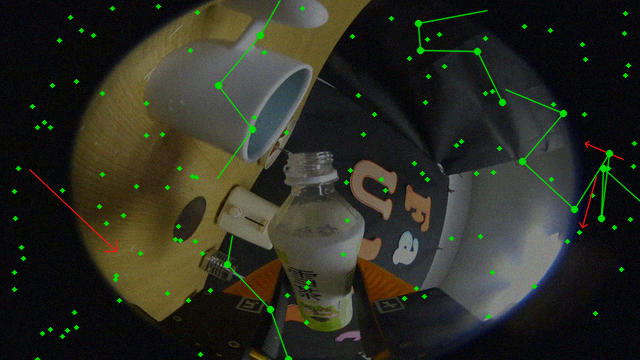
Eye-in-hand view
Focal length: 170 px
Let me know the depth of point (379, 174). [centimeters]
93.5

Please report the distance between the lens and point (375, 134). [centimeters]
102.1

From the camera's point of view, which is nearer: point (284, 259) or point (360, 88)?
point (284, 259)

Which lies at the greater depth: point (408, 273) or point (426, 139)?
point (426, 139)

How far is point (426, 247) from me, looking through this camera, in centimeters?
98.0

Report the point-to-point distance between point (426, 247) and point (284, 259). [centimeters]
127.6

